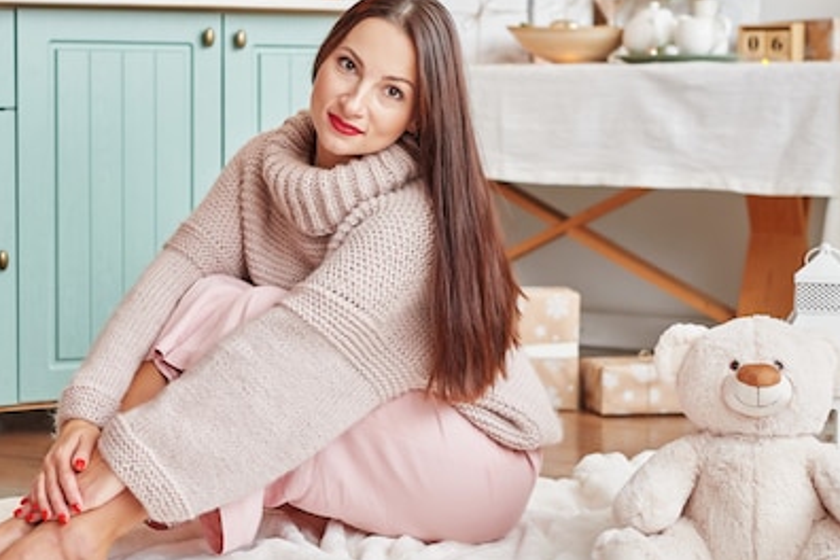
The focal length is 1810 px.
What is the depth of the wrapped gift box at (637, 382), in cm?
349.4
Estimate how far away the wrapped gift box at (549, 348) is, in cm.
361.3
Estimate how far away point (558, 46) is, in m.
3.969
